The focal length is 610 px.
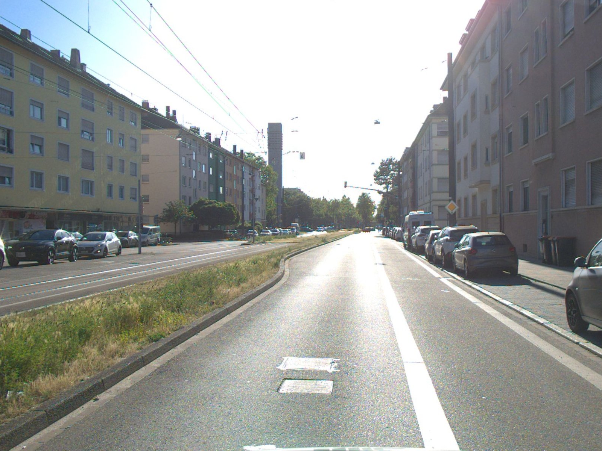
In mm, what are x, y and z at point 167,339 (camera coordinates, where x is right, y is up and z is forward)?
(-1688, -1382, 7782)

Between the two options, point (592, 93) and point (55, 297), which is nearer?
point (55, 297)

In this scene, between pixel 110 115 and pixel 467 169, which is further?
pixel 110 115

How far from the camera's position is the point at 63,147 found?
55.9m

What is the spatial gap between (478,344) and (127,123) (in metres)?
67.0

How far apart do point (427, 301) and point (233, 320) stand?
201 inches

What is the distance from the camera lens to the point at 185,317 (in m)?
8.97

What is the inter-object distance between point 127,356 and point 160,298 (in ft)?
10.1

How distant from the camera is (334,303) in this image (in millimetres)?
12518

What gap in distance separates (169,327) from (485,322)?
541 cm

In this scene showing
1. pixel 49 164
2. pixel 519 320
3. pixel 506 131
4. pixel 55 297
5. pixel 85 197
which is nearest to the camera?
pixel 519 320

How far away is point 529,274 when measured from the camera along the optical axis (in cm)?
1886

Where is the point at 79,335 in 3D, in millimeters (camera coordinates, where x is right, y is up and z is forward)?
(-2578, -1230, 7237)

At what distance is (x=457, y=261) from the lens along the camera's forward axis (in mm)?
22519

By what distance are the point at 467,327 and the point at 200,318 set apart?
14.1 ft

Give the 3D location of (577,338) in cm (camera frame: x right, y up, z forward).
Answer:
(408, -160, 880)

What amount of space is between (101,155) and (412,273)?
4901cm

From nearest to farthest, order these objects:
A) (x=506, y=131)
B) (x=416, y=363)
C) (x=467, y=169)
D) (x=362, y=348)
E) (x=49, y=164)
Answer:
(x=416, y=363)
(x=362, y=348)
(x=506, y=131)
(x=467, y=169)
(x=49, y=164)

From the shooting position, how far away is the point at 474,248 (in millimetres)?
19804

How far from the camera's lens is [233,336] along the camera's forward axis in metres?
8.59

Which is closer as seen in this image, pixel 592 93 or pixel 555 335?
pixel 555 335

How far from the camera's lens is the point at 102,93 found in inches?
2508

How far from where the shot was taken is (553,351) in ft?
25.7
